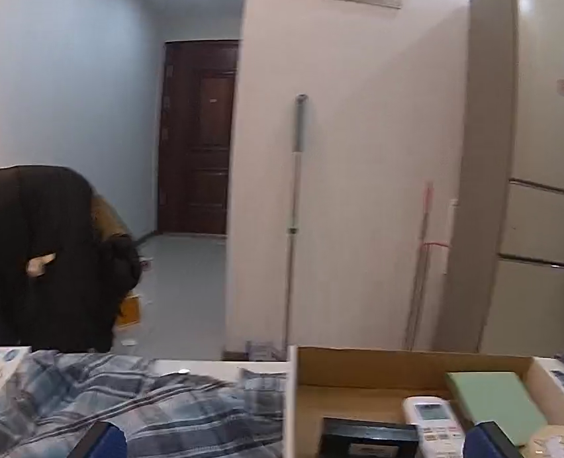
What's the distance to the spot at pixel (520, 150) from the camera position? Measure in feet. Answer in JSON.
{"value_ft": 3.7}

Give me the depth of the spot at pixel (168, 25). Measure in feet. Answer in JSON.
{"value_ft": 13.1}

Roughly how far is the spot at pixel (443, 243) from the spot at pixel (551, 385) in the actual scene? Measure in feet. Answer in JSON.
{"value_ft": 4.7}

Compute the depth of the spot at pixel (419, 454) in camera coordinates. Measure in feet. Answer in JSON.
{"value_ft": 0.8}

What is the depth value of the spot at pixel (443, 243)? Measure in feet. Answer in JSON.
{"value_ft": 5.4}

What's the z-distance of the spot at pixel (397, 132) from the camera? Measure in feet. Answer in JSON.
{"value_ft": 5.2}

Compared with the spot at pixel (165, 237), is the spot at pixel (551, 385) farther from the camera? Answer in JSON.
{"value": false}

